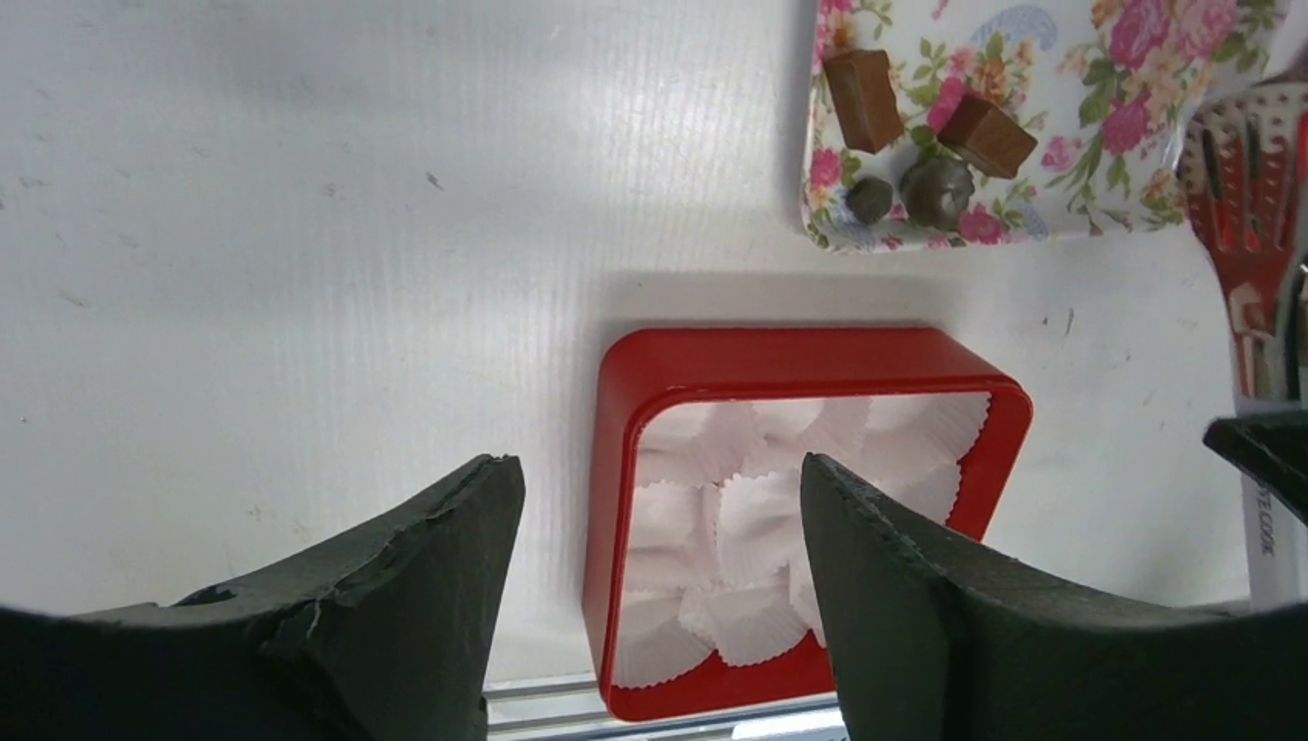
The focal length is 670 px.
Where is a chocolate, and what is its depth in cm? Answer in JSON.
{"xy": [859, 85], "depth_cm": 23.9}
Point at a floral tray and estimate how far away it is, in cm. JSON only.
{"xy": [1102, 70], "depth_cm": 28.2}
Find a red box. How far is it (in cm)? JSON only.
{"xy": [670, 366], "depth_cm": 26.0}
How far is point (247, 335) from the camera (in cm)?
25.1
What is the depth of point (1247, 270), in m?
0.241
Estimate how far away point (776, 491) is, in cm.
33.1
